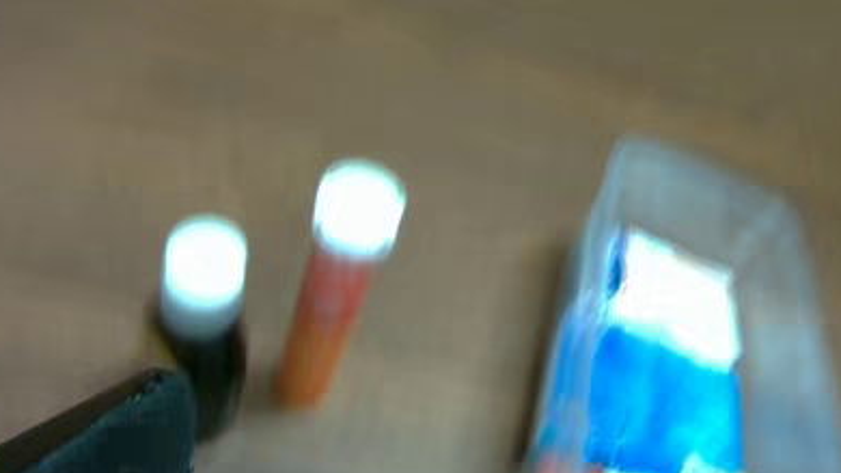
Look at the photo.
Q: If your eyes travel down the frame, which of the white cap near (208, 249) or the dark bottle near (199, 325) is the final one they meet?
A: The dark bottle.
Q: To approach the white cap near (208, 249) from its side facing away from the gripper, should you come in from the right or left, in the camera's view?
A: Left.
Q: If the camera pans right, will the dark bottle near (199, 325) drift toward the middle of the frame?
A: No.
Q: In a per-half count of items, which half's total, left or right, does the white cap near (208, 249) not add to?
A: Right.
